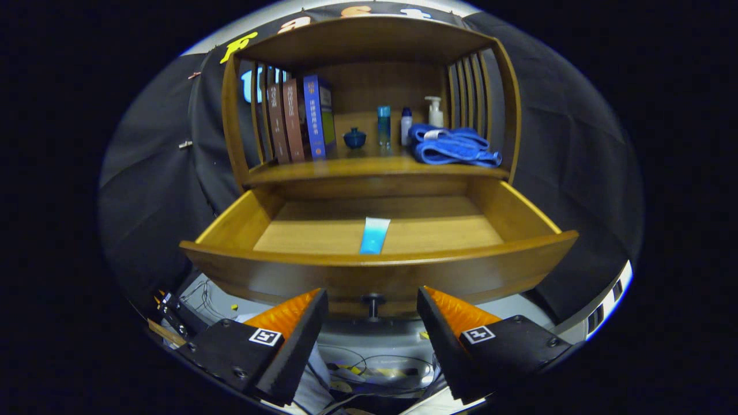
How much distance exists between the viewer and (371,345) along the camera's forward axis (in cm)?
27.5

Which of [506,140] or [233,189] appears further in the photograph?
[233,189]

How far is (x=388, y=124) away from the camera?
477mm

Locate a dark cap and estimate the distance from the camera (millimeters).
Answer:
[407, 112], 456 millimeters

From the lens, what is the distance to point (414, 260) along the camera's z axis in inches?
5.60

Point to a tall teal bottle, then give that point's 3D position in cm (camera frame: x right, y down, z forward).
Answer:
[384,125], at (3.1, -28.9, 47.8)

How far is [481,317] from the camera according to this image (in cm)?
8.1

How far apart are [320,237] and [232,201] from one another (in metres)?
1.160

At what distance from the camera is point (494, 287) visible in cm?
17.3

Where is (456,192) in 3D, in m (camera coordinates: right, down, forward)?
(0.210, -0.065, 0.443)

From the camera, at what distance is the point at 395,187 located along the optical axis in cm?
44.0

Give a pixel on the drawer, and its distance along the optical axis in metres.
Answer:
(380,271), 0.147 metres

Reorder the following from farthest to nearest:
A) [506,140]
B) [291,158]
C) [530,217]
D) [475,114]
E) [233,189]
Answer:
[233,189], [291,158], [475,114], [506,140], [530,217]

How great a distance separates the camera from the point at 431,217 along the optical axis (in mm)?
376

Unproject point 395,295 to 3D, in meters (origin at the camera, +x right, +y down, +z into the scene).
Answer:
(0.022, 0.091, 0.170)

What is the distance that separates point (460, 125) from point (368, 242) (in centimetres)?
48.2

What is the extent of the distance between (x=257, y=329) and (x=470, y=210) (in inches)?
17.17

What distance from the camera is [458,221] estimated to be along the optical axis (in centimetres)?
35.9

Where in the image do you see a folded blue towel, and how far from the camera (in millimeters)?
[452, 147], 317 millimeters

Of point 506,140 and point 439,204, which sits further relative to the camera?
point 439,204

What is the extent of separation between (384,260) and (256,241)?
0.301 meters

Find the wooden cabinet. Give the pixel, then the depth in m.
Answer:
[369,104], 0.515 m

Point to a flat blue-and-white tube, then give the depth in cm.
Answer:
[375, 235], 33.3 cm
